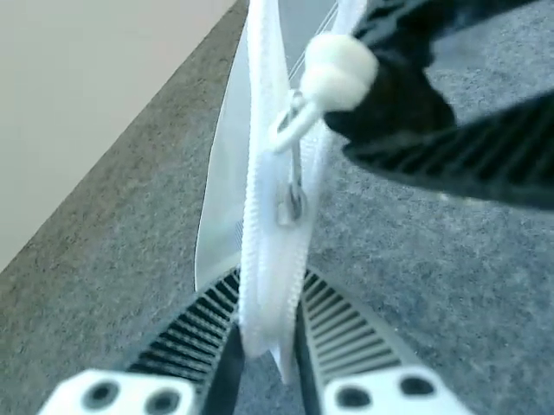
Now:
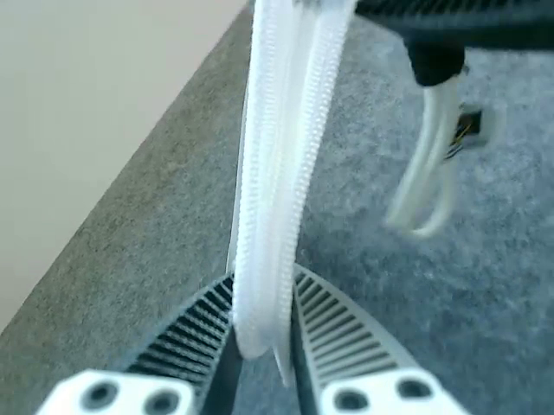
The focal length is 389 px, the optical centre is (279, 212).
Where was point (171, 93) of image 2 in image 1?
[138, 105]
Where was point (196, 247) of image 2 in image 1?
[153, 276]
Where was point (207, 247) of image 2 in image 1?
[164, 277]
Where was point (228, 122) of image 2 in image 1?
[195, 142]
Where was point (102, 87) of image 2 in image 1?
[62, 95]
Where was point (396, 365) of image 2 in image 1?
on the gripper
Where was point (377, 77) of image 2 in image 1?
hidden
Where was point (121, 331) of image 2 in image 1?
[64, 364]
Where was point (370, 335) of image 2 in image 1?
on the gripper
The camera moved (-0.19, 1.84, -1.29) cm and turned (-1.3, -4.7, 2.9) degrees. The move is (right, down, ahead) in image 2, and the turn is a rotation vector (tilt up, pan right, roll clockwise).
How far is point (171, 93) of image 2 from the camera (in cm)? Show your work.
Match in image 1: (138, 105)
Lens distortion: small
Corrected for the turn = (138, 105) rotated by (1.3, 4.7, -2.9) degrees = (167, 105)
Shift in y = 105 - 93 = 12 px
Pixels from centre = 105 - 212 = -107 px
Depth = (focal length · move down - pixels from centre · move ahead) / shift = (389 · 1.84 - (-107) · (-1.29)) / 12 = (715.76 - 138.03) / 12 = 577.73 / 12 = 48.1 cm
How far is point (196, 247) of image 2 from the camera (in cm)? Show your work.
Match in image 1: (153, 276)
Lens distortion: small
Corrected for the turn = (153, 276) rotated by (1.3, 4.7, -2.9) degrees = (191, 271)
Shift in y = 271 - 247 = 24 px
Pixels from centre = 271 - 212 = 59 px
Depth = (focal length · move down - pixels from centre · move ahead) / shift = (389 · 1.84 - 59 · (-1.29)) / 24 = (715.76 - (-76.11)) / 24 = 791.87 / 24 = 33.0 cm
